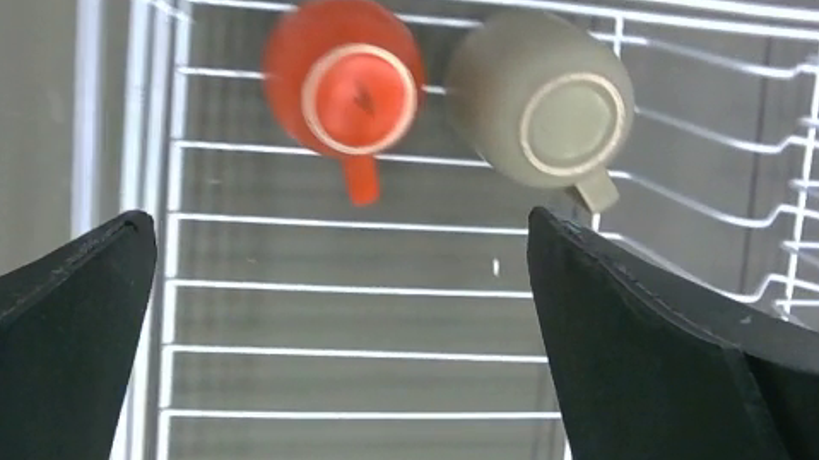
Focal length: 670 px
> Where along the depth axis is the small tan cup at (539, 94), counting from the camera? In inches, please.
9.3 inches
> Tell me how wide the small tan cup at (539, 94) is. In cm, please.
7.2 centimeters
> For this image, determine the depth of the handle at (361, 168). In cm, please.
25.0 centimeters
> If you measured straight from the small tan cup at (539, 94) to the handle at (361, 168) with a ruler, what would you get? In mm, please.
69 millimeters
